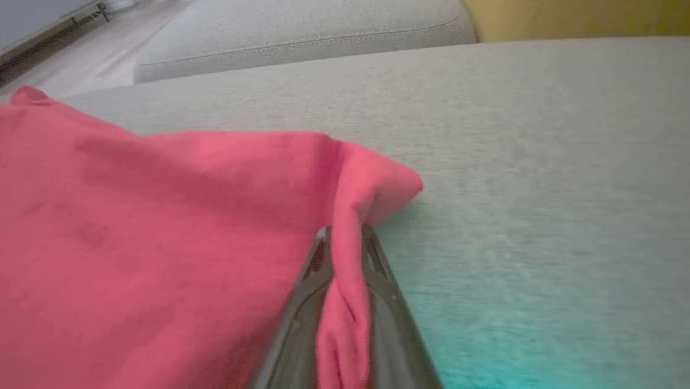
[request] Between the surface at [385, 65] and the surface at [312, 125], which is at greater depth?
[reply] surface at [385, 65]
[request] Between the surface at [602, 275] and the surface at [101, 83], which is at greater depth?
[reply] surface at [101, 83]
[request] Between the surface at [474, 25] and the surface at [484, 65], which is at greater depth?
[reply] surface at [474, 25]
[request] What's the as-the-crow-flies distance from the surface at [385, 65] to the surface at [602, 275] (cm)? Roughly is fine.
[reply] 19
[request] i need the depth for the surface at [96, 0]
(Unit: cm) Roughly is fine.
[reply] 230
